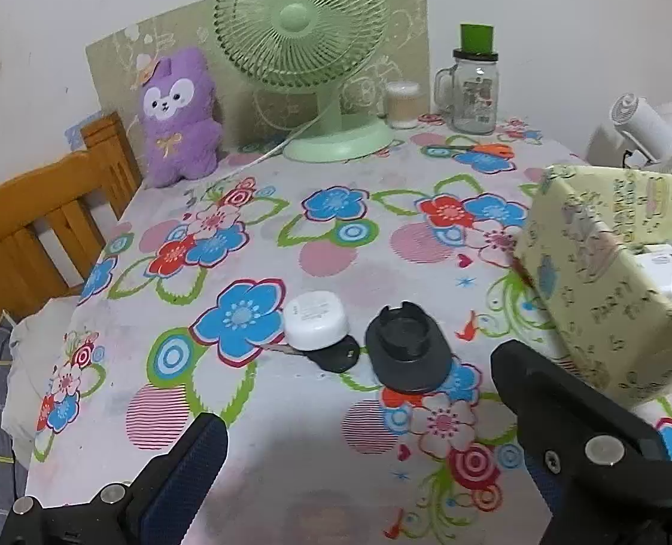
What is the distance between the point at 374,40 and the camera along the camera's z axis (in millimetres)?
379

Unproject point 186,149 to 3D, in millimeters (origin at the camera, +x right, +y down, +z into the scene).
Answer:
(-228, -191, 508)

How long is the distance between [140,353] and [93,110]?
1.713 feet

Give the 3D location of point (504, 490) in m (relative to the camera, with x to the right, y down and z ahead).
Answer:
(0.090, 0.118, 0.158)

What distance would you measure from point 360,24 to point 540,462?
0.443 meters

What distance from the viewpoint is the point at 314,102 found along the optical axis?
0.609 metres

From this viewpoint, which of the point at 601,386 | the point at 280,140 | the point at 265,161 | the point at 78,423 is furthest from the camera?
the point at 280,140

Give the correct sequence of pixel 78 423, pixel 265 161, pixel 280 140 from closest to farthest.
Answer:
pixel 78 423
pixel 265 161
pixel 280 140

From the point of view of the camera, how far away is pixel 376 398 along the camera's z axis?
219 millimetres

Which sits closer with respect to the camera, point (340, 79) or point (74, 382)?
point (74, 382)

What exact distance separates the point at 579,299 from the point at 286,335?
0.641 feet

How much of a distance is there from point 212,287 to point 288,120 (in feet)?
1.348

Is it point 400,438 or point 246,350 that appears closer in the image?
point 400,438

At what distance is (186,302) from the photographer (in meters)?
0.317

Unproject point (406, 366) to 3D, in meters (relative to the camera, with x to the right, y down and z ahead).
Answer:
(0.045, 0.061, 0.229)

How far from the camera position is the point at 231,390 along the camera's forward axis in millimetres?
239

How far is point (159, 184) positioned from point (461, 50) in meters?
0.516

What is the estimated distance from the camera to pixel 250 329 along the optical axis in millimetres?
280

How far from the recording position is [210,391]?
24.0 cm

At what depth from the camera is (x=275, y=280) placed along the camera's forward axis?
1.049 feet

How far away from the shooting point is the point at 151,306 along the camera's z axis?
32.1 cm

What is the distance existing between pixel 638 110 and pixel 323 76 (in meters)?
0.620

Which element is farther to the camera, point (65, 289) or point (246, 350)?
point (65, 289)
